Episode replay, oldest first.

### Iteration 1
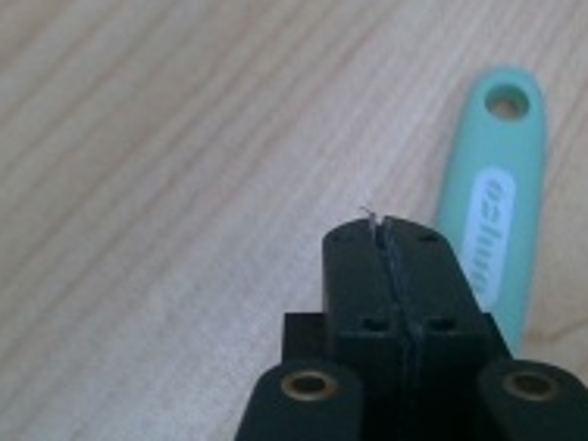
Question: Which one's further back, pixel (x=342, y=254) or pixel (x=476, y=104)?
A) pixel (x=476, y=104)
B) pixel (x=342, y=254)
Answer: A


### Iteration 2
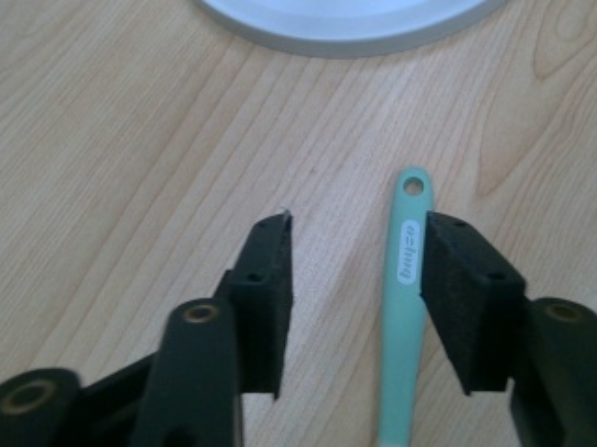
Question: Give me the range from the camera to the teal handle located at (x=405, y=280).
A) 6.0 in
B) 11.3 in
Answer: A

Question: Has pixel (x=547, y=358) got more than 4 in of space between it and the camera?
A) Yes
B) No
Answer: B

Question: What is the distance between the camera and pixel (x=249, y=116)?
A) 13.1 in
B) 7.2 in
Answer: B

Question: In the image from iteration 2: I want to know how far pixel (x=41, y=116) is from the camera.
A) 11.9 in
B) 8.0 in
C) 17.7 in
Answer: B

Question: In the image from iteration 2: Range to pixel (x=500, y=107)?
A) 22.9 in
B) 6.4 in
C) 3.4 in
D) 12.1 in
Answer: B


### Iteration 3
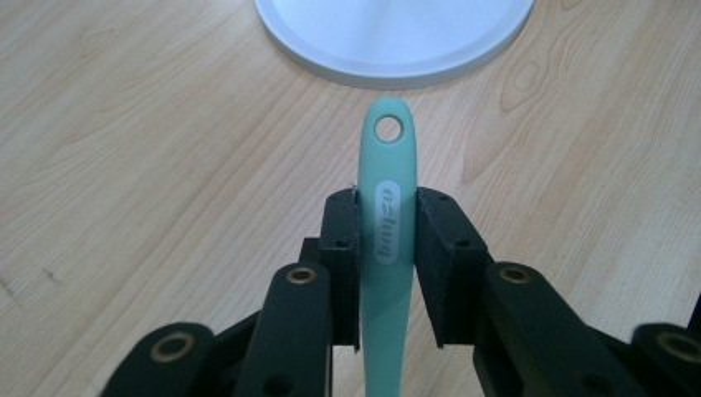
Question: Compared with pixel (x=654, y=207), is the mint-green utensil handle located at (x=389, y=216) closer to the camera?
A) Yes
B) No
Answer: A

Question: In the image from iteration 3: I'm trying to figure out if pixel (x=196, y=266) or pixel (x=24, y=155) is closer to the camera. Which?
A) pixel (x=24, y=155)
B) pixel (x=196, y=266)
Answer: B

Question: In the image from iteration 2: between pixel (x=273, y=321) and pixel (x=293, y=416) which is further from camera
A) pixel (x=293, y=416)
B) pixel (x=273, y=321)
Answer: A


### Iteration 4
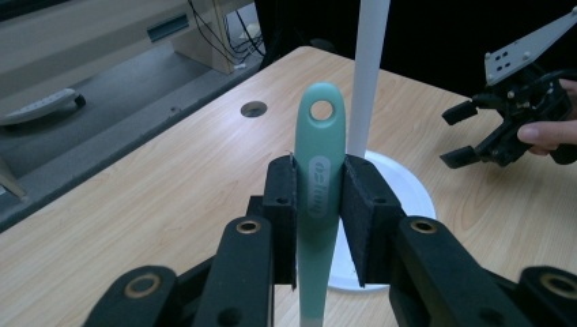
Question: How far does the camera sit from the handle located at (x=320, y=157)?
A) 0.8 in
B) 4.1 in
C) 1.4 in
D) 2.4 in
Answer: B

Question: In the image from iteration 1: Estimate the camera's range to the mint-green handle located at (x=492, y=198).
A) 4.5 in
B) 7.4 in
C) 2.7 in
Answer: A

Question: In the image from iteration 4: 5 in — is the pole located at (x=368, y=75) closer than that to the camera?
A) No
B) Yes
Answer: A


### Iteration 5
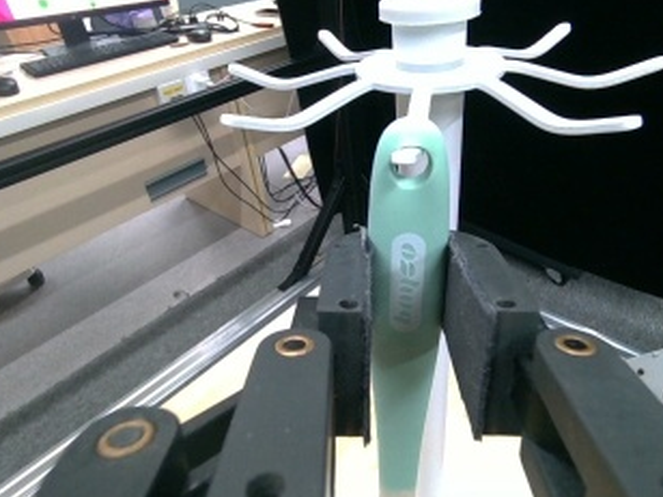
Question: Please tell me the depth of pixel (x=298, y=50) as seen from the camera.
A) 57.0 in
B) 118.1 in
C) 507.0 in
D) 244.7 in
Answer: A


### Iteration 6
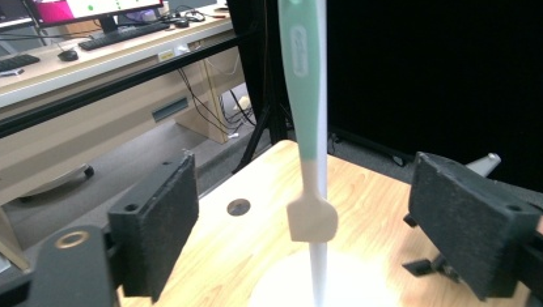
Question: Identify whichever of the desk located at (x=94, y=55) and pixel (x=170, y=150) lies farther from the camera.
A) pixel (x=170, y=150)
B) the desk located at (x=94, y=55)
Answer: A

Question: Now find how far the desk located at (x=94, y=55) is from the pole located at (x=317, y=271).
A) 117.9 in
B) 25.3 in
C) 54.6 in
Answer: C

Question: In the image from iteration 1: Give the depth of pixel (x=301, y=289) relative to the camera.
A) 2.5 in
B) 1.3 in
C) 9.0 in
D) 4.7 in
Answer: D

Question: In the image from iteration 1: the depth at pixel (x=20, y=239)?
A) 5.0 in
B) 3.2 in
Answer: A

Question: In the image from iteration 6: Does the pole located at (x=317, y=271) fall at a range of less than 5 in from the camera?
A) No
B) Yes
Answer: A

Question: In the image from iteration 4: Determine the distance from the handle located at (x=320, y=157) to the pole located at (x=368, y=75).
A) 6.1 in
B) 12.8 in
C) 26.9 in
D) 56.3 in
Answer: A

